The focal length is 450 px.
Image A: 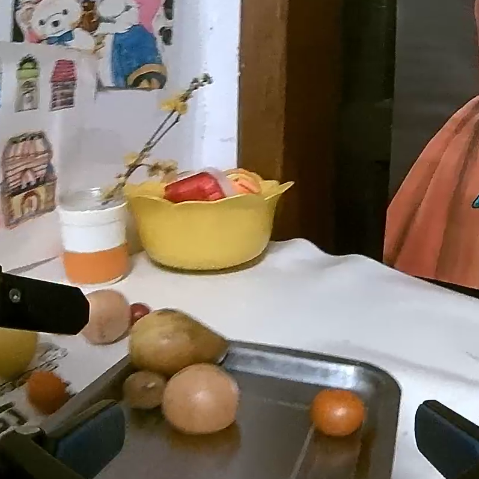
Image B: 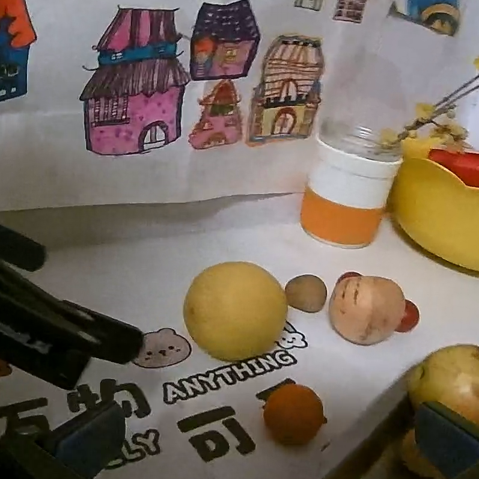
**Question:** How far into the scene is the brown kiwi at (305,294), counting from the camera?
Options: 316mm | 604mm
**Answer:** 316mm

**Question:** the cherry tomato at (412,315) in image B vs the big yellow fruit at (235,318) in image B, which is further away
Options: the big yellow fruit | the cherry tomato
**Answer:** the cherry tomato

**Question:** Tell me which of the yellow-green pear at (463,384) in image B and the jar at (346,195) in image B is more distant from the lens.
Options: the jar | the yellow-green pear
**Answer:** the jar

